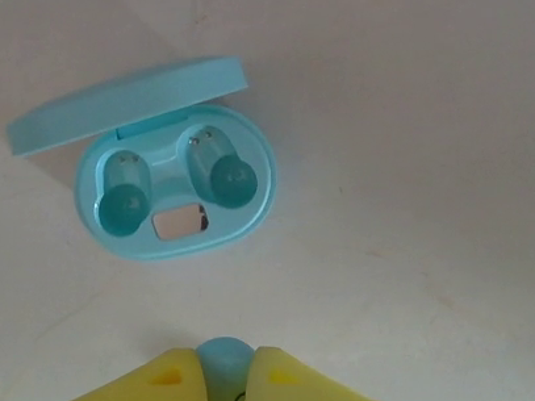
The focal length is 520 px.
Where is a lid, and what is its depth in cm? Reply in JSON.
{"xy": [113, 104], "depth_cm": 10.7}
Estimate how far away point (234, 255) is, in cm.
16.4
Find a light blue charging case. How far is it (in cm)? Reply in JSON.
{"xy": [172, 151], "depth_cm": 14.3}
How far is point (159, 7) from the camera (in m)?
0.151
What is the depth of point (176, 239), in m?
0.145
